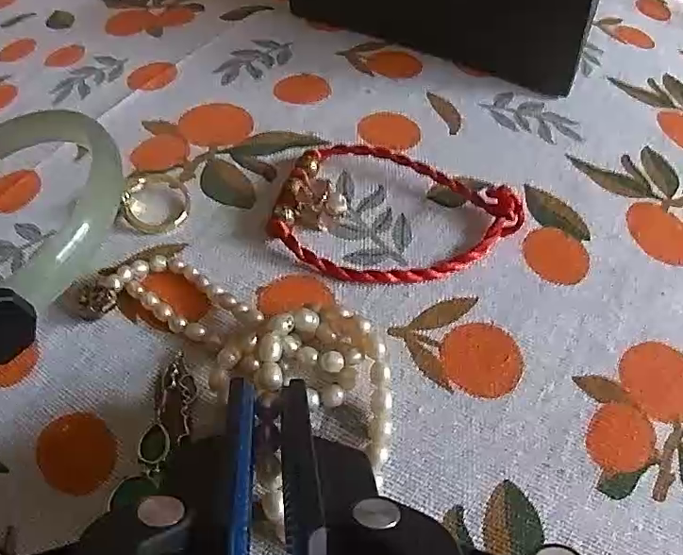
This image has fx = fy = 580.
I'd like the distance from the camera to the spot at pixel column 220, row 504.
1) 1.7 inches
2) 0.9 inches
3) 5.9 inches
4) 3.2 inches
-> 4
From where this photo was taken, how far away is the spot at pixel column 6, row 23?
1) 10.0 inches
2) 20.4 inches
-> 1
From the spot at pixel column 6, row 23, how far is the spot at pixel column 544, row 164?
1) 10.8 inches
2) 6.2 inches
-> 1
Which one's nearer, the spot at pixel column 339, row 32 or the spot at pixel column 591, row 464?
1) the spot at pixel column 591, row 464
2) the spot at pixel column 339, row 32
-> 1
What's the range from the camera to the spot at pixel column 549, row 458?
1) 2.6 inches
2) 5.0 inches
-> 2
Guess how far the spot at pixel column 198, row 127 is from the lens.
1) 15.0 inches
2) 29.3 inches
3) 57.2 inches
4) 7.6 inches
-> 4
